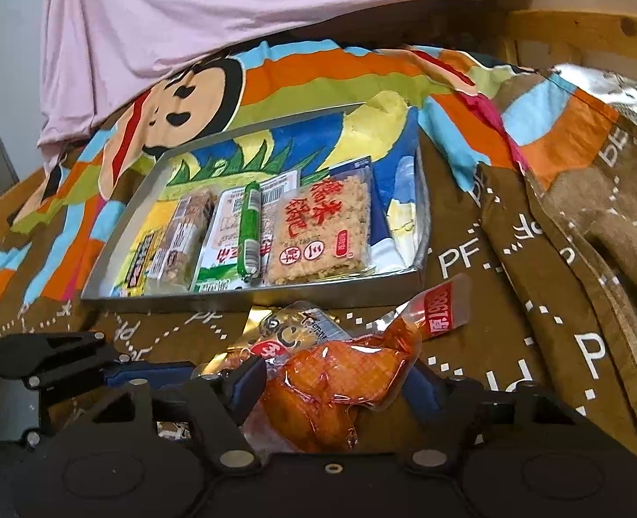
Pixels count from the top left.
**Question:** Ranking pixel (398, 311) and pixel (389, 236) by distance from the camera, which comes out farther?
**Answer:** pixel (389, 236)

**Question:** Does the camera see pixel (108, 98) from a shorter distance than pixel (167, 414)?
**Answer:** no

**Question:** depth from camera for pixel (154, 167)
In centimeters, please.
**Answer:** ~42 cm

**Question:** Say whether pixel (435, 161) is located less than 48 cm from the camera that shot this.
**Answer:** yes

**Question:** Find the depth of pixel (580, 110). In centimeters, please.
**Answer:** ~19 cm

